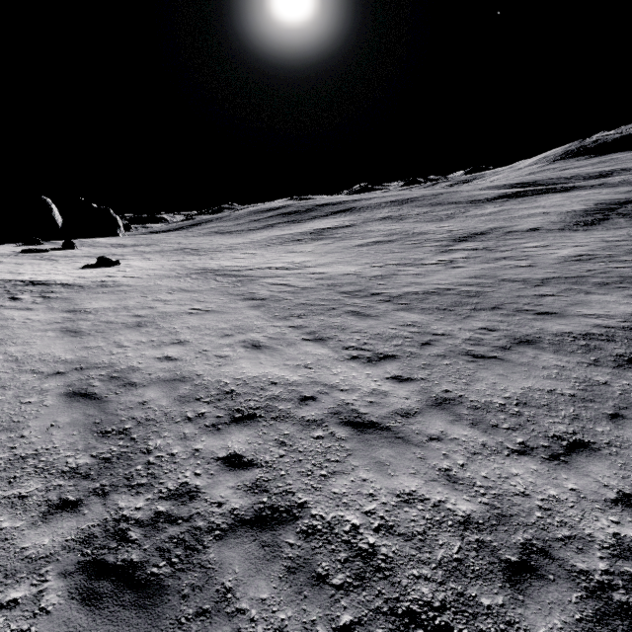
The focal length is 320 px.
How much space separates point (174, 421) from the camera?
6020mm

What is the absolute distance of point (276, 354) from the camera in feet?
28.3

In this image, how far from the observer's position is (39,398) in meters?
6.52

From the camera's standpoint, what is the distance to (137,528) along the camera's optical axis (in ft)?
13.6

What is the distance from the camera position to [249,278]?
58.6 feet

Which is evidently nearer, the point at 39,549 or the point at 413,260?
the point at 39,549

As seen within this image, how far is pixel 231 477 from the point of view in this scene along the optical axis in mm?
4887

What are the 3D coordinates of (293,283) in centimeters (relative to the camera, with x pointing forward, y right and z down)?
(1633, -115, -166)

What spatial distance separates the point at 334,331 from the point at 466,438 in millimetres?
5240

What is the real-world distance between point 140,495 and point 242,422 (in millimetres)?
1930

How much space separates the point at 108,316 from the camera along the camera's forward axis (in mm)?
11180

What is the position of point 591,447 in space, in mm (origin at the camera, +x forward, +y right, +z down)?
(5352, 4658, 2233)

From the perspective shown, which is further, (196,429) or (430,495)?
(196,429)

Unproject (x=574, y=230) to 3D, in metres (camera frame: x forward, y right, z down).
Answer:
(22.23, 18.17, -6.01)

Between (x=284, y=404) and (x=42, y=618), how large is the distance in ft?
13.6

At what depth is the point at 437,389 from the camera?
23.1 feet

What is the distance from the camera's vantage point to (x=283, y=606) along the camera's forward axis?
3375 millimetres

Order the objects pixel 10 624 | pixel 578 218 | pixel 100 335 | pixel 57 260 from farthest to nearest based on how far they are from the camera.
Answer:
pixel 57 260
pixel 578 218
pixel 100 335
pixel 10 624

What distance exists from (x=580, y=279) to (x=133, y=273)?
23983mm

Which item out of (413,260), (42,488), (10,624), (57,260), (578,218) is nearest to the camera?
(10,624)

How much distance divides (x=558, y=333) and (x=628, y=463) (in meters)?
4.95

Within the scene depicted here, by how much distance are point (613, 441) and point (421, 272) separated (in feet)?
40.9

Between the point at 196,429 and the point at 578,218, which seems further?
the point at 578,218
